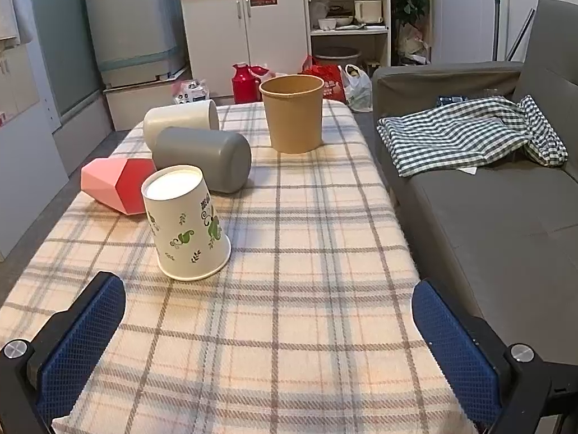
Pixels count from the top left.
**Suppose someone exchanges the positions of the brown paper cup at [290, 114] and the cream cup at [178, 117]; where would the cream cup at [178, 117] sit relative to the brown paper cup at [290, 114] in the photo, right or left?**
Right.

**In pixel coordinates where y counts downward from the top row, which of the cream cup at [178, 117] or the pink faceted cup at [114, 183] has the smaller y value?**
The cream cup.

**Pick the item nearer the photo's left edge: the cream cup at [178, 117] or the brown paper cup at [290, 114]?**
The cream cup.

